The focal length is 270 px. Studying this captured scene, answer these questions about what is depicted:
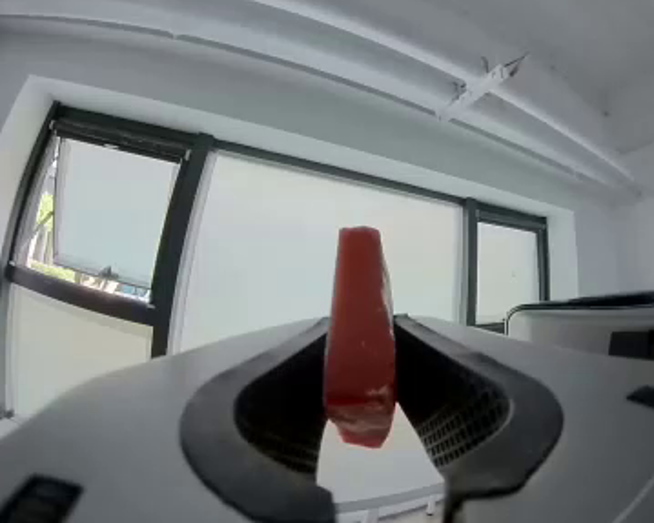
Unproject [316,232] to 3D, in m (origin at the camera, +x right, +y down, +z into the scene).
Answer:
(-0.058, -0.149, 1.437)

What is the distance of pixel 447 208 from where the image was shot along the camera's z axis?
5.437ft

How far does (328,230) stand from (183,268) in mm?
729

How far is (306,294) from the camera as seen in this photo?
1.43 metres

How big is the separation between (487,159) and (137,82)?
5.935ft

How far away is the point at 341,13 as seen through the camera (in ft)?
1.99

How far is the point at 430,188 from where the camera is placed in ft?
4.97

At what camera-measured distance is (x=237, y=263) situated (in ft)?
4.40

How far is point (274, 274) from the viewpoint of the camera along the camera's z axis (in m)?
1.39

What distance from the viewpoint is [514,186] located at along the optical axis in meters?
1.41

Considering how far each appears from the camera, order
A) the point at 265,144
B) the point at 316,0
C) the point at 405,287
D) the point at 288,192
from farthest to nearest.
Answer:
the point at 405,287
the point at 288,192
the point at 265,144
the point at 316,0

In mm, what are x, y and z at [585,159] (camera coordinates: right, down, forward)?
(1629, -547, 1201)

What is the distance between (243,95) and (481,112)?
1.06m

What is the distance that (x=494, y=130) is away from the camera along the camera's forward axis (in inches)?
42.29

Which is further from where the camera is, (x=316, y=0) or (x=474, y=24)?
(x=474, y=24)

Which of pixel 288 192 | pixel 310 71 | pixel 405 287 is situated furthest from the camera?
pixel 405 287

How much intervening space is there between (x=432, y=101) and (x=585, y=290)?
192.7cm

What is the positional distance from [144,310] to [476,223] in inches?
73.60

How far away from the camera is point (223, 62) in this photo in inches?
37.14

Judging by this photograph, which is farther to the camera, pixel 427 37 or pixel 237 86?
pixel 237 86

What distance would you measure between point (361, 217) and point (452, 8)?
1.60 m

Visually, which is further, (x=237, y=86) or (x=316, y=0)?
(x=237, y=86)

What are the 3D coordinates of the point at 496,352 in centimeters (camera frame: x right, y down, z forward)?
(4.4, 2.7, 6.7)
